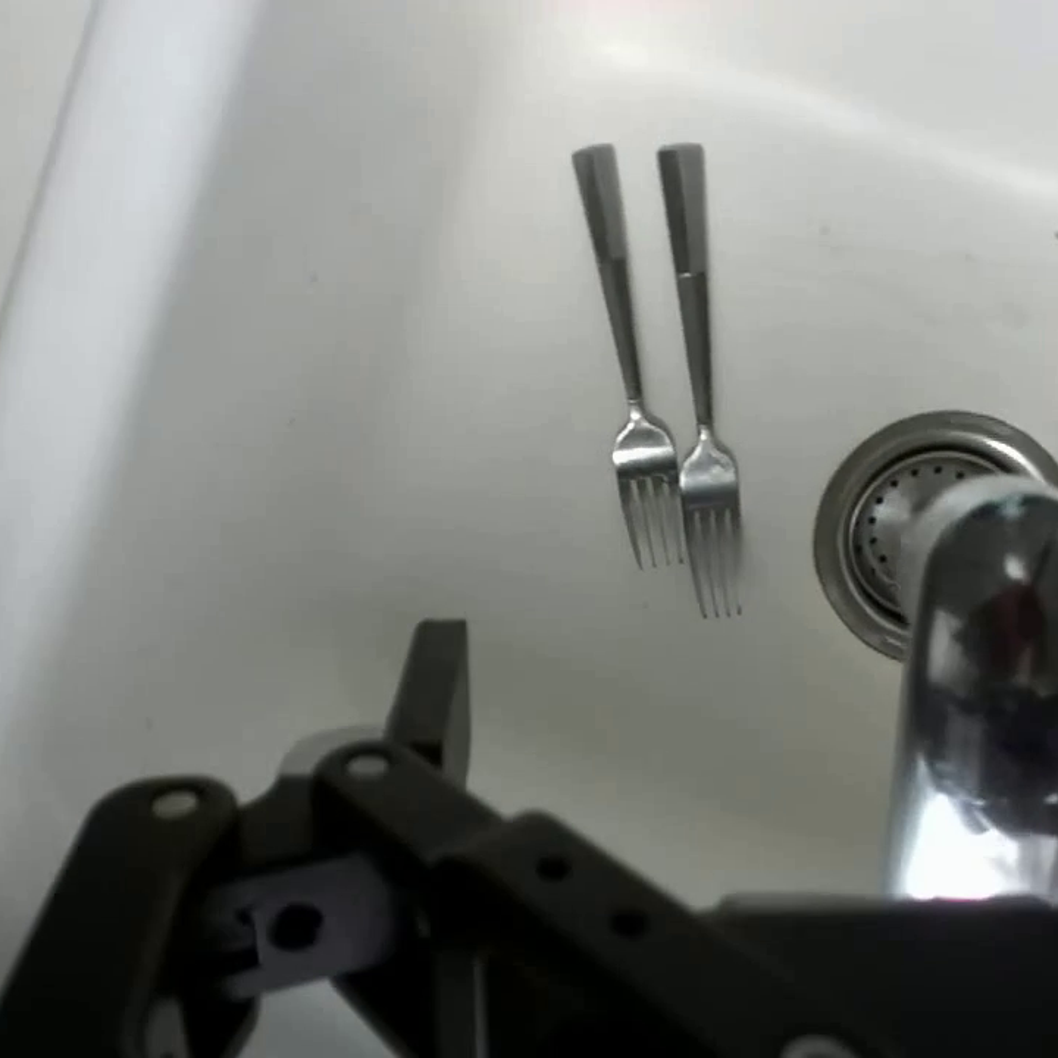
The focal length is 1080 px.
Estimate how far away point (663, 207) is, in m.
0.477
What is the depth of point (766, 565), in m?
0.487
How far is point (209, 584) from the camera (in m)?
0.457
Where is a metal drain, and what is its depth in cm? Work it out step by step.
Position in the image: (936, 450)
Endpoints: (830, 600), (1008, 424)
Apparent size = √((1008 - 830)² + (600 - 424)²) = 250 px
Real size ≈ 10.9 cm
Depth = focal length × real size / apparent size = 1080 × 10.9 / 250 = 47.1 cm
